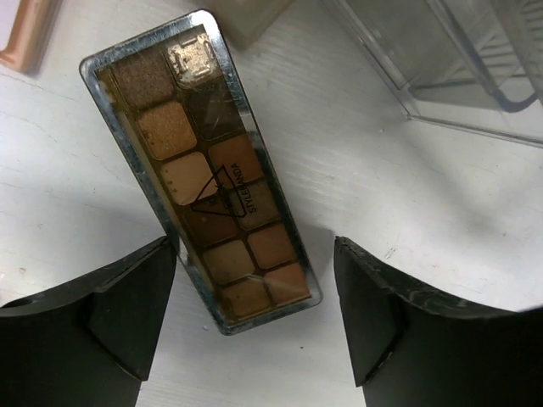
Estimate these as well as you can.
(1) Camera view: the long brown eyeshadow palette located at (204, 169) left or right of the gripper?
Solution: My answer: left.
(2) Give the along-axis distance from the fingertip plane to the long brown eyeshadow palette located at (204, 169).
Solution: Estimated 1.1 cm.
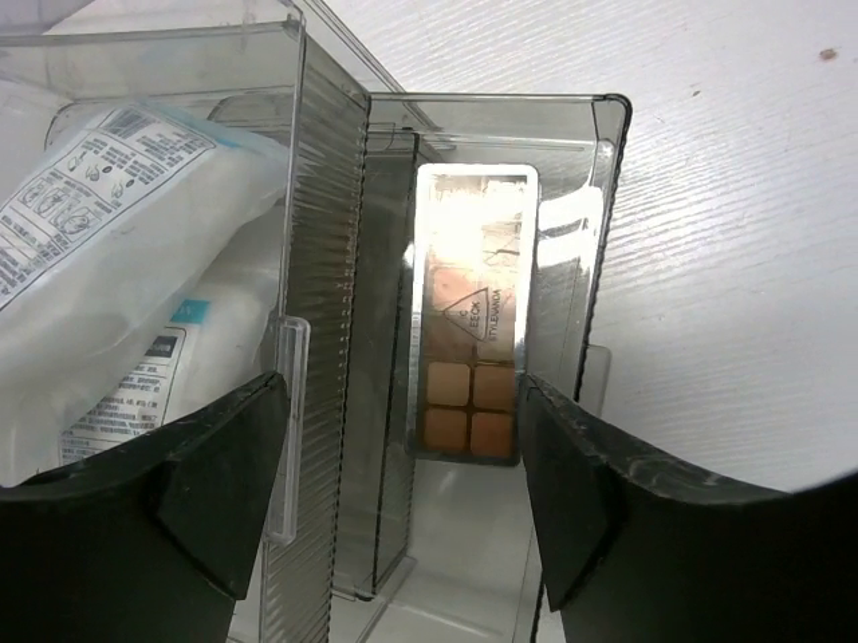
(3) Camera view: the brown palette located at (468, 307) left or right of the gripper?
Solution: My answer: right.
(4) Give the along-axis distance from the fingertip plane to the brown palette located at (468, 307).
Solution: Estimated 6.7 cm.
